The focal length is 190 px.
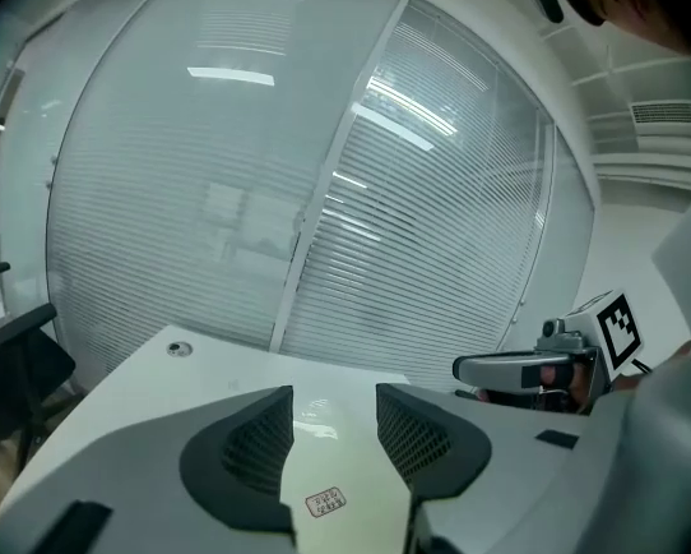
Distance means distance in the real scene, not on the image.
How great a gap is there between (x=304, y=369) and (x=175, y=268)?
0.47 m

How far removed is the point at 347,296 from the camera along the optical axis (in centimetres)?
58.8

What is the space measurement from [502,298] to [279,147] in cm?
105.7

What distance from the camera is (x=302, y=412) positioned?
0.34 metres

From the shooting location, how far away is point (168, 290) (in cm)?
43.9

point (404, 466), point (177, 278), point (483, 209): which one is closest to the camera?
point (404, 466)

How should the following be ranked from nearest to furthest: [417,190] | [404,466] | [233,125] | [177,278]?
[404,466], [233,125], [177,278], [417,190]

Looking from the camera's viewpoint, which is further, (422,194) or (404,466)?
(422,194)

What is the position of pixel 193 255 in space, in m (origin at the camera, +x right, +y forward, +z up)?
(-0.419, 0.444, 0.066)

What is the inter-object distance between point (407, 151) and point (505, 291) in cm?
75.0

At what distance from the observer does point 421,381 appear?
75.0cm

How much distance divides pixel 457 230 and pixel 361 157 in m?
0.41

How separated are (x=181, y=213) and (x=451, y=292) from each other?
91.5 centimetres

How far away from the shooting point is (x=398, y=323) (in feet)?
2.14

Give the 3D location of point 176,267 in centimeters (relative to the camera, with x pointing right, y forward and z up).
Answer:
(-47.7, 43.6, 3.7)

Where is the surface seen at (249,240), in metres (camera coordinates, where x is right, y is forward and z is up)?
(-0.257, 0.479, 0.101)

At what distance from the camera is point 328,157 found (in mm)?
478

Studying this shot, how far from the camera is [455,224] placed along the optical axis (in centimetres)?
62.4

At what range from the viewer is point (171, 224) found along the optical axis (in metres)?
0.41

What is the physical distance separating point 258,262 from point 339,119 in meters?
0.46

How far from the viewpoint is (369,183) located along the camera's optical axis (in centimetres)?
53.0

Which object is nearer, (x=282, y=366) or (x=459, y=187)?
(x=282, y=366)

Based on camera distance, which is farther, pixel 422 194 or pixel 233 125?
pixel 422 194
